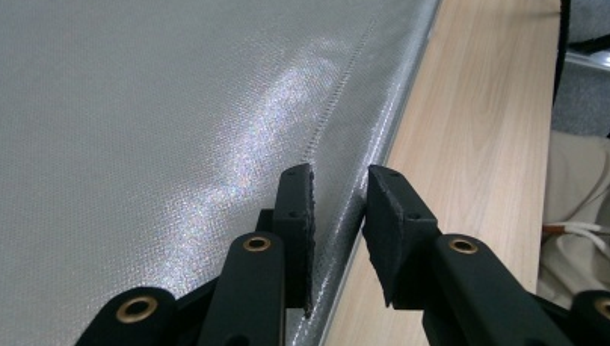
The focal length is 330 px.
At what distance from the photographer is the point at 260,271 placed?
2.49 inches

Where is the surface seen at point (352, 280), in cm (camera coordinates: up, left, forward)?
(-9.5, -4.2, 29.0)

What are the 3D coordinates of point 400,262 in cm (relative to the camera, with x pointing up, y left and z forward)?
(-2.1, -2.2, 7.5)

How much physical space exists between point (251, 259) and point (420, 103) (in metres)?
0.35

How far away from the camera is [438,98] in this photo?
378 millimetres

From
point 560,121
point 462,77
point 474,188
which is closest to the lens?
point 474,188

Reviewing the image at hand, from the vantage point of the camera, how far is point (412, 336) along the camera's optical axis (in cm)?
26.6

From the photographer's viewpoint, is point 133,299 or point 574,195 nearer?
point 133,299

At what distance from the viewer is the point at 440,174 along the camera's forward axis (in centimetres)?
33.2

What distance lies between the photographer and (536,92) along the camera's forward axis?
375 millimetres

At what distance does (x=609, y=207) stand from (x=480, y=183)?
0.597 ft

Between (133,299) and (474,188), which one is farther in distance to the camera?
(474,188)

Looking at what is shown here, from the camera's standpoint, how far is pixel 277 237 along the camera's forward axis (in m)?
0.07

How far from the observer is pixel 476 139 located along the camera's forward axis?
0.35 m

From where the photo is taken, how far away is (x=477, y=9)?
447 millimetres

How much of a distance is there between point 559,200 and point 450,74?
0.673 feet

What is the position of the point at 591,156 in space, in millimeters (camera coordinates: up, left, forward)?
(21, -364, 406)

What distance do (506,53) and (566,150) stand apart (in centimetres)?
14.8

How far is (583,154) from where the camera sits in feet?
1.34

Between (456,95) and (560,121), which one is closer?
(456,95)

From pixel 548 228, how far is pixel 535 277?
138 millimetres

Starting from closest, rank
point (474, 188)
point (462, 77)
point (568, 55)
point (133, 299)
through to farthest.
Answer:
point (133, 299) < point (474, 188) < point (462, 77) < point (568, 55)

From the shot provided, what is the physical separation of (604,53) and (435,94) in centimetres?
133.0
